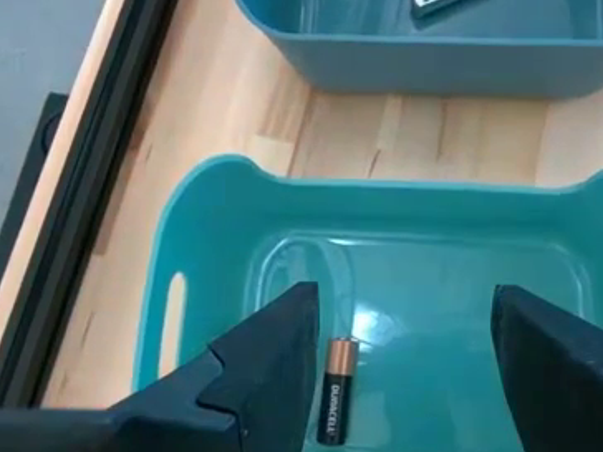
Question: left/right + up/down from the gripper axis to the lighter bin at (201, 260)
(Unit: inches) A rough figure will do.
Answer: It's 3 in to the left and 2 in down in the gripper's frame.

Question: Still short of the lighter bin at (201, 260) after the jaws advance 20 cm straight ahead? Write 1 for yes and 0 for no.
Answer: 0

